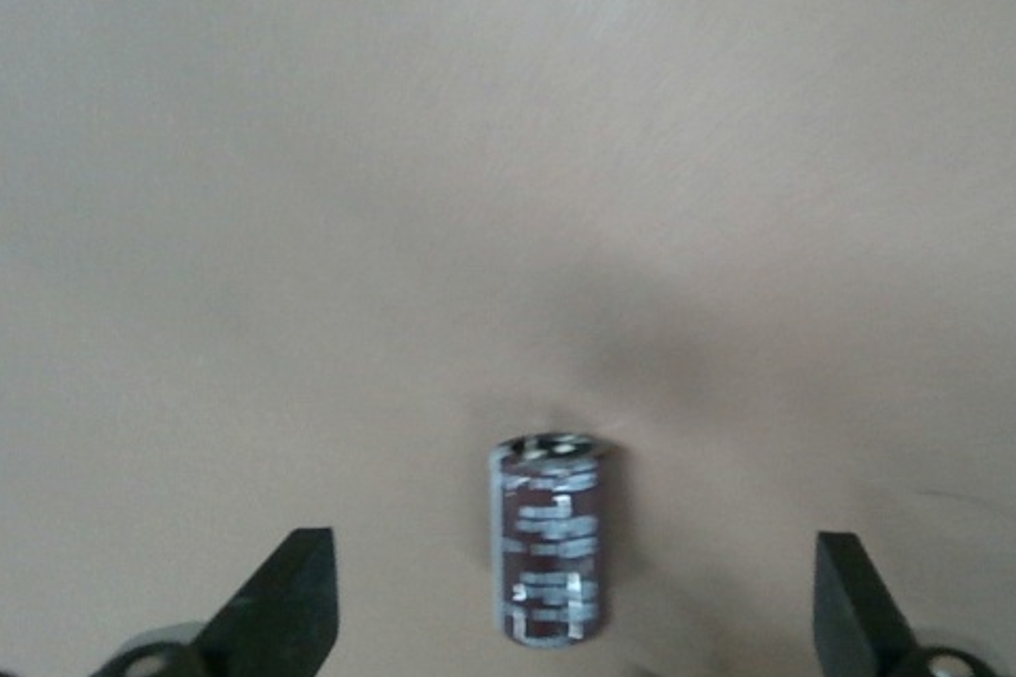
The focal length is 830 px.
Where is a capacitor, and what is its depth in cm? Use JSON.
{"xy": [552, 542], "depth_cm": 20.0}
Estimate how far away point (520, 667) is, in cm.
23.0
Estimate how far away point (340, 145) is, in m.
0.233
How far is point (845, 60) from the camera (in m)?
0.203
